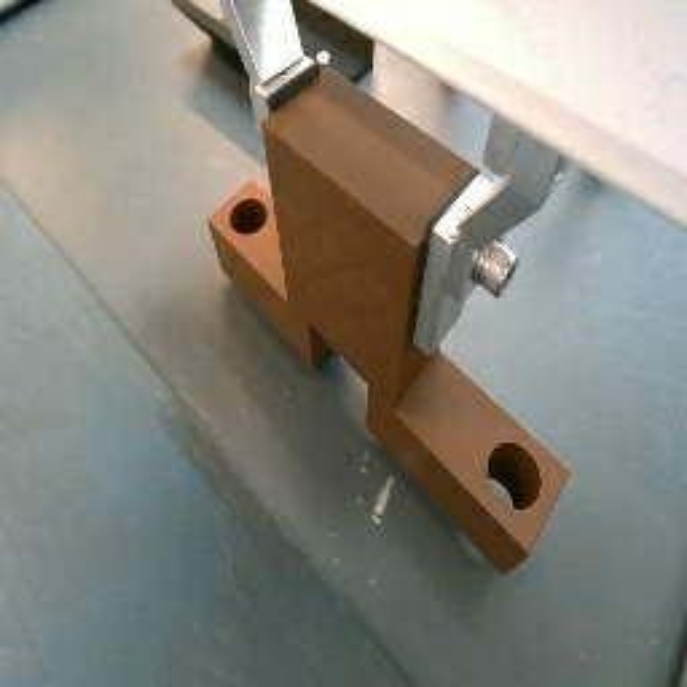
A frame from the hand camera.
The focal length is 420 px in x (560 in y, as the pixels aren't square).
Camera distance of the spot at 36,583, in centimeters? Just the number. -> 11.5
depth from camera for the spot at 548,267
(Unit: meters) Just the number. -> 0.242
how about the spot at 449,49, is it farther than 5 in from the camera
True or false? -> false
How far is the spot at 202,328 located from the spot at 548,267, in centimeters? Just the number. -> 19.8
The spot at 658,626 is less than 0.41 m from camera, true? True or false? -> true
